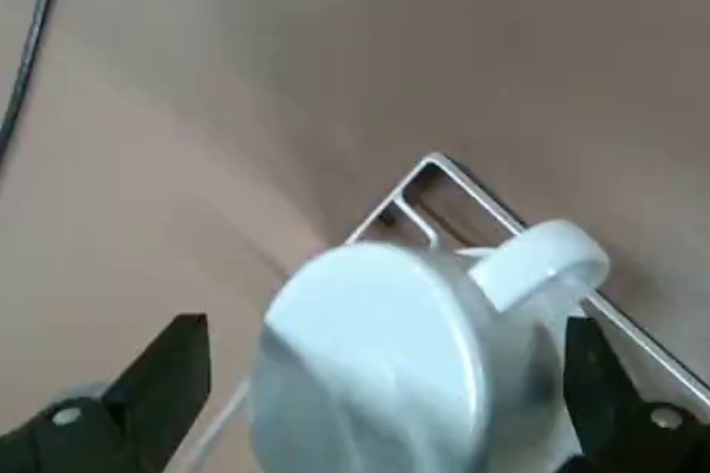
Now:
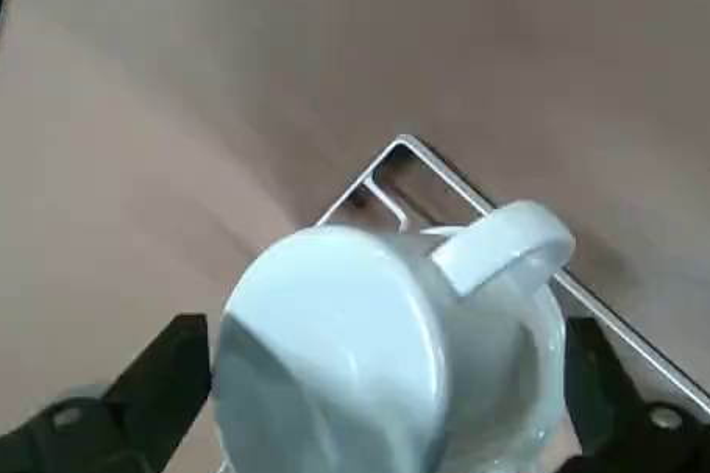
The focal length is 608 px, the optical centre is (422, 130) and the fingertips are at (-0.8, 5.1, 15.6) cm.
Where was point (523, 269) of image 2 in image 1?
[558, 287]
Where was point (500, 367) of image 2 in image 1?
[537, 383]
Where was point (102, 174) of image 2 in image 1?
[134, 195]
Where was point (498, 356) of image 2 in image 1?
[535, 372]
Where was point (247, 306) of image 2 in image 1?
[284, 319]
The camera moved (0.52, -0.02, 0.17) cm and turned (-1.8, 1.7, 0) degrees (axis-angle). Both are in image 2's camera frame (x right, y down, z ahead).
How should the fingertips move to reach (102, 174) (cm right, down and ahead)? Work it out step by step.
Same point in image 1: (134, 195)
Lens distortion: small, but the shift is too small to rely on once the turn is undone
Depth by eye ≈ 29.9 cm
Right of the camera ≈ -15.9 cm
Down from the camera ≈ 2.2 cm
From the fingertips = (right, down, depth) − fingertips = (-15.9, 2.2, 29.9) − (-0.8, 5.1, 15.6) = (-15.1, -2.9, 14.3) cm
Between the fingers? no
